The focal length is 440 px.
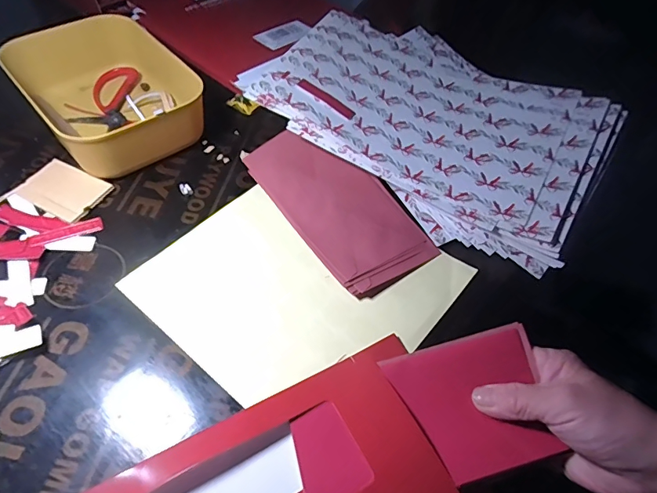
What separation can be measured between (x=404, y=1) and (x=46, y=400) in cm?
117.5

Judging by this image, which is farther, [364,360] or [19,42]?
[19,42]

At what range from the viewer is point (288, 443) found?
279 millimetres

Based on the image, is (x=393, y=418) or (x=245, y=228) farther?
(x=245, y=228)

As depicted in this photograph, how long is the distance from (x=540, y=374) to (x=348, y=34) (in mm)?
393

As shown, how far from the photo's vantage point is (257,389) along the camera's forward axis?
30.8cm

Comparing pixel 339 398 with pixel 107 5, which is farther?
pixel 107 5

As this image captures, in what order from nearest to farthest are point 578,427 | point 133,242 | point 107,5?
point 578,427 → point 133,242 → point 107,5

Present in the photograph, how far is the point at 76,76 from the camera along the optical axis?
19.98 inches

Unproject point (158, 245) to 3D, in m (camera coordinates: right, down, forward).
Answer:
(-0.147, 0.000, 0.382)

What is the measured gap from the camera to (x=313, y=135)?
16.54 inches

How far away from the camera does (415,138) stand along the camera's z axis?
1.415ft

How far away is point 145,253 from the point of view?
37.6cm

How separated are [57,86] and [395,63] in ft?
1.230

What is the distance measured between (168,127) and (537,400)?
0.377 m

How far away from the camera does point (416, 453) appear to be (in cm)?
27.1

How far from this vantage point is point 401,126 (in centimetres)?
43.7

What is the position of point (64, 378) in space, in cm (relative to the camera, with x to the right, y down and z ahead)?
(-18.6, 9.3, 30.7)

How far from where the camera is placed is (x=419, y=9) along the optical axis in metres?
1.140

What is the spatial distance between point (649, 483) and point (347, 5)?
48.84 inches

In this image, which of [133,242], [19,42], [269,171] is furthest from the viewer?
[19,42]

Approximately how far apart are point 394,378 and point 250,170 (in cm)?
24.6

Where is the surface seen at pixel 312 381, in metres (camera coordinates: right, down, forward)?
(-0.011, 0.095, 0.303)
